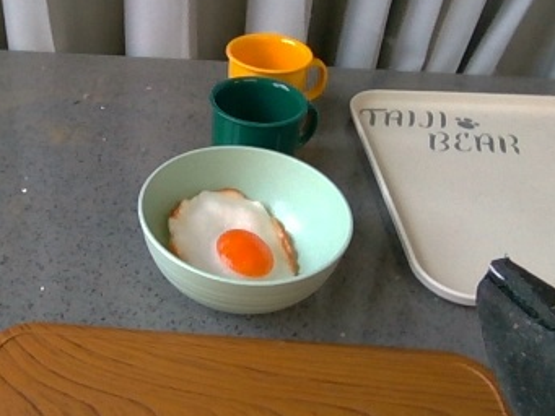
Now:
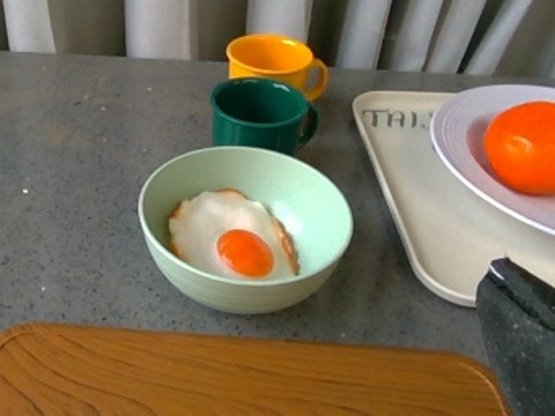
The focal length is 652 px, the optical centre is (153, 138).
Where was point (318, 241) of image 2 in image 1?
[317, 241]
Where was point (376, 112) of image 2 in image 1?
[374, 111]
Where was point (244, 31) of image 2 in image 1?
[244, 31]
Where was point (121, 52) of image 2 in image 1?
[120, 51]
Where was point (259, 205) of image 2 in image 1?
[259, 205]
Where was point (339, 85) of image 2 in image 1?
[338, 84]
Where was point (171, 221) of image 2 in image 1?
[171, 221]
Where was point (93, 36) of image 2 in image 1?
[92, 35]
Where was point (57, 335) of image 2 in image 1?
[56, 335]
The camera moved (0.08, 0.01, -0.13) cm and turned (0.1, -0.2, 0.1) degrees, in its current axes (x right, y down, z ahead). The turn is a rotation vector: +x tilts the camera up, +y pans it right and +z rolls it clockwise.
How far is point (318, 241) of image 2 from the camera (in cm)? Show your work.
Match in image 1: (317, 241)
Lens distortion: small
With the camera's turn undone = (317, 241) rotated by (-0.1, 0.2, -0.1) degrees = (320, 242)
Shift in x = 320 - 318 = 2 px, too small to triangulate
Depth by eye: about 41.3 cm
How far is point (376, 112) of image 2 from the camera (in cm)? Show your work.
Match in image 1: (374, 111)
Lens distortion: small
With the camera's turn undone = (374, 111) rotated by (-0.1, 0.2, -0.1) degrees = (376, 112)
Shift in x = 376 - 376 = 0 px, too small to triangulate
Depth by eye: about 61.0 cm
